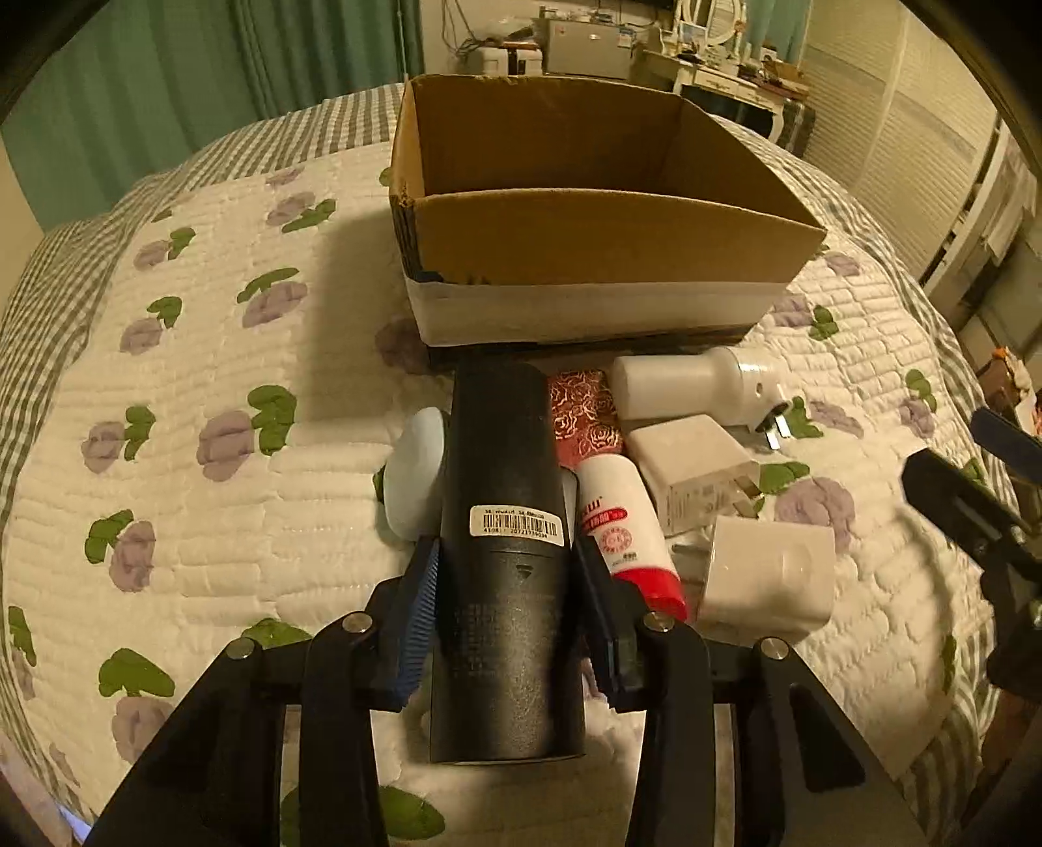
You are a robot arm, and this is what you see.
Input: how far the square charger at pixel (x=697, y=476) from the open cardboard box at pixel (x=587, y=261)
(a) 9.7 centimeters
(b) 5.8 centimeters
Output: a
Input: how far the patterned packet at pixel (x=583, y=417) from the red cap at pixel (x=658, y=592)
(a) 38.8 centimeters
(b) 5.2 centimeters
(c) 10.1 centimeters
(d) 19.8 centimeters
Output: c
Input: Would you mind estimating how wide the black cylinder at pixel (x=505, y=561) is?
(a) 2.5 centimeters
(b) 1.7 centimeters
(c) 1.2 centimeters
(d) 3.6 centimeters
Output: d
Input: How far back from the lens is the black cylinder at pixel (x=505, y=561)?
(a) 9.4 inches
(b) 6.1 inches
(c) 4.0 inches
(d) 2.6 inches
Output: c
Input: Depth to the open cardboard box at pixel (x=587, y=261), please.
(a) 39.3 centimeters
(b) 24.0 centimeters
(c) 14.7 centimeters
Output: c
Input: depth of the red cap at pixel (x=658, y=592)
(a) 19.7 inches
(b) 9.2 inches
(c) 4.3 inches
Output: c
